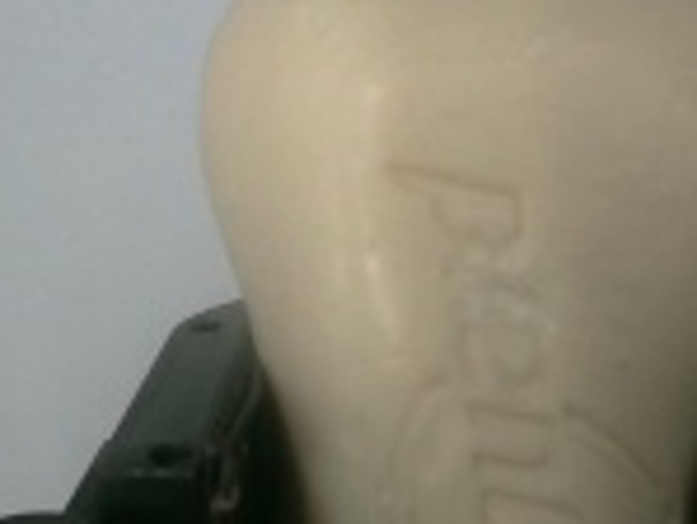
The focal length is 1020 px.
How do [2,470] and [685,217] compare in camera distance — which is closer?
[685,217]

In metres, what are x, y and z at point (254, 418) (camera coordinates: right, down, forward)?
(-0.007, 0.012, 0.077)

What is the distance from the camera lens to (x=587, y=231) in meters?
0.064

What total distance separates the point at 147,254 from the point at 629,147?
0.450 ft

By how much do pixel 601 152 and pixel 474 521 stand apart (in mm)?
26

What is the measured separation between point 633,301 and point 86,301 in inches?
5.56

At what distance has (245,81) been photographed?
0.250 feet

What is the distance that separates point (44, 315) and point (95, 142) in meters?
0.033

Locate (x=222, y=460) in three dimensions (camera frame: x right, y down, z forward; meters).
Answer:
(-0.009, 0.014, 0.071)

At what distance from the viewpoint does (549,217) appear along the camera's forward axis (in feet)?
0.210

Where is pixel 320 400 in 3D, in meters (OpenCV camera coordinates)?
(-0.002, 0.010, 0.071)

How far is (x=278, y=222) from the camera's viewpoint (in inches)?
2.84

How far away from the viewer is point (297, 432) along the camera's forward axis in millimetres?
74

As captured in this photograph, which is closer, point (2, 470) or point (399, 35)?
point (399, 35)

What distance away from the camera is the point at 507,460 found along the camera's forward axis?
0.218ft

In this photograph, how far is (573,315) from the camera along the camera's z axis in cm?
6.5

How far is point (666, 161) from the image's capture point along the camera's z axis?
0.212 ft

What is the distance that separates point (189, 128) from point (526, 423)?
0.444 ft

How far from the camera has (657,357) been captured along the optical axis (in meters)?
0.067

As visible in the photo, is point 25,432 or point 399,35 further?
point 25,432
